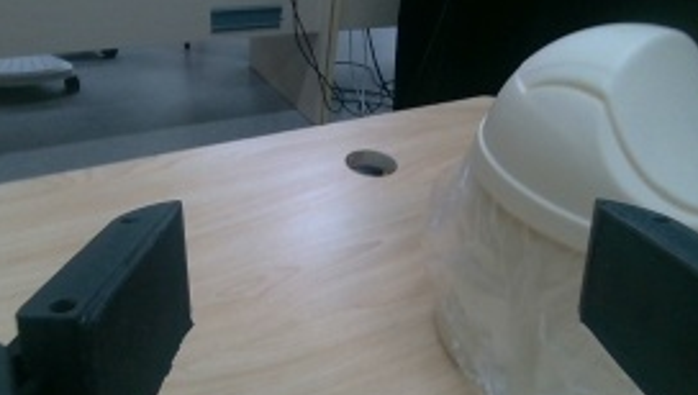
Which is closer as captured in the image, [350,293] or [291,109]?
[350,293]

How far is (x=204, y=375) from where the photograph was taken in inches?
12.19

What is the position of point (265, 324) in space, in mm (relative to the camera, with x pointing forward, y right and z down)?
(348, -53, 80)

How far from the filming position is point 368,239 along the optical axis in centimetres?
43.6

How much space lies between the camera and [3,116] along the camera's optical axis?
1773mm

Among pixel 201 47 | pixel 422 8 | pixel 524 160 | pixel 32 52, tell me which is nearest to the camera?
pixel 524 160

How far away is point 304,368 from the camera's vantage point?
0.323 meters

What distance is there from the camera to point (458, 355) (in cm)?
32.1

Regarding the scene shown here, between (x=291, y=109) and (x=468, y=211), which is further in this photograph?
(x=291, y=109)

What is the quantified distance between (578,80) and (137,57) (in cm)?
237.5

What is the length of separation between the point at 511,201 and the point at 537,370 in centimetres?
8.8

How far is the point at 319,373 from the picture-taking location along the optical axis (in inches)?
12.70

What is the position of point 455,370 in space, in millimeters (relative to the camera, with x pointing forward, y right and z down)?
(337, 64, 105)

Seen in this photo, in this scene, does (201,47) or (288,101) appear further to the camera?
(201,47)

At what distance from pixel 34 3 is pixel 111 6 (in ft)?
0.599

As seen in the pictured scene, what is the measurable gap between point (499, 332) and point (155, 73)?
219.1 cm

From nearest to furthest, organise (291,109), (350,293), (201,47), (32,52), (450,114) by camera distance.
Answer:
(350,293), (450,114), (32,52), (291,109), (201,47)

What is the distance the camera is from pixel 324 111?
196.1 centimetres

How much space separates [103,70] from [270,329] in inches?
84.51

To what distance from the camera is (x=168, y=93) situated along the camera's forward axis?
2.076 m

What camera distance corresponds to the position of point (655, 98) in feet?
0.780

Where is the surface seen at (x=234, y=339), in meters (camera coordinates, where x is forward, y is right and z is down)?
(0.335, -0.070, 0.087)

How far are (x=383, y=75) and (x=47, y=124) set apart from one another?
119.1 centimetres
